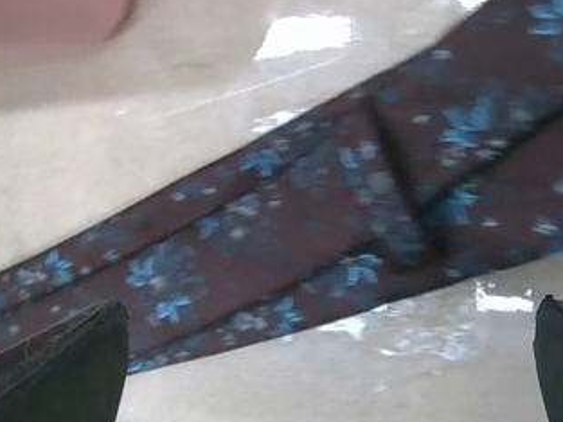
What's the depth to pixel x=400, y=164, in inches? 7.8 inches
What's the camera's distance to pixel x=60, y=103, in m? 0.258 metres
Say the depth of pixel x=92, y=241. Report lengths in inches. 10.1 inches
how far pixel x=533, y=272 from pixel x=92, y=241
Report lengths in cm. 15.1 centimetres
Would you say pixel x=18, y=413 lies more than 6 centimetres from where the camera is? yes
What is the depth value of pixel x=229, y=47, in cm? 22.7 centimetres
